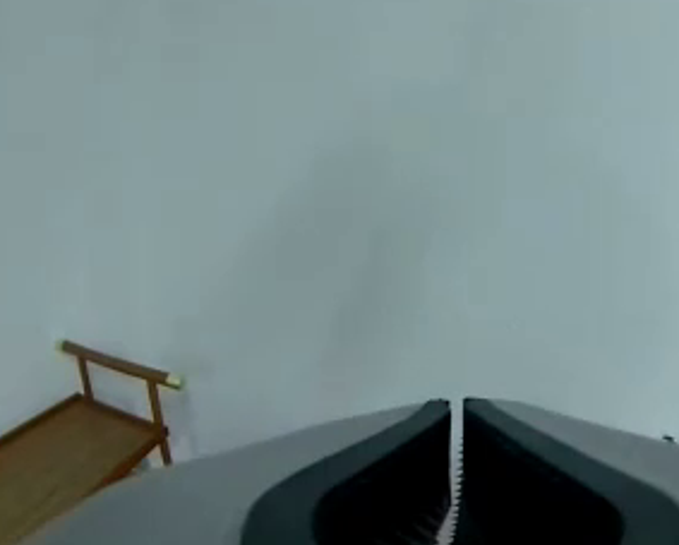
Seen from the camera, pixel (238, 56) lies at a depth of 739 mm.
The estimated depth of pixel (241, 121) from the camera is 772 mm.
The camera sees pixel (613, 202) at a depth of 601 mm.
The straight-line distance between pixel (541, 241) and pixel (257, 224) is 612 mm.
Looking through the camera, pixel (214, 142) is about 799 mm away.
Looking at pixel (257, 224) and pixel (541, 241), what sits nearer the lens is pixel (541, 241).
